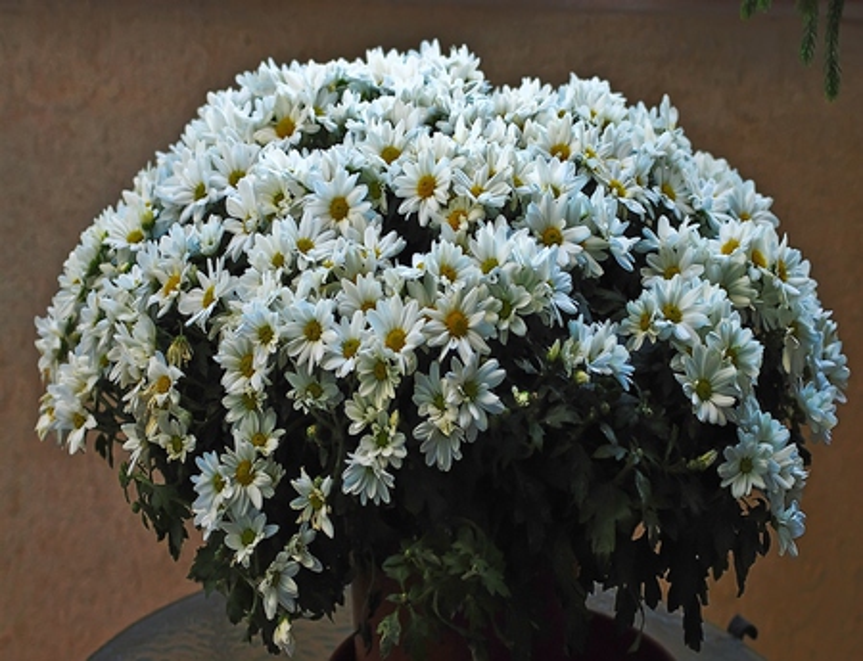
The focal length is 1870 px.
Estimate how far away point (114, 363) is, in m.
1.410
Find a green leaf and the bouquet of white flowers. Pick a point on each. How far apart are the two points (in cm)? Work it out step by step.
Green leaf: pixel (605, 518), depth ≈ 124.9 cm
Bouquet of white flowers: pixel (445, 349), depth ≈ 124.1 cm
Offset in the image plane ≈ 15.5 cm
Depth offset = 124.9 - 124.1 = 0.8 cm
Distance = sqrt(offset in the image plane^2 + depth offset^2) = sqrt(15.5^2 + 0.8^2) = 15.5 cm
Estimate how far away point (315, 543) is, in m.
1.308
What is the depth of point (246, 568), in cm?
130.2
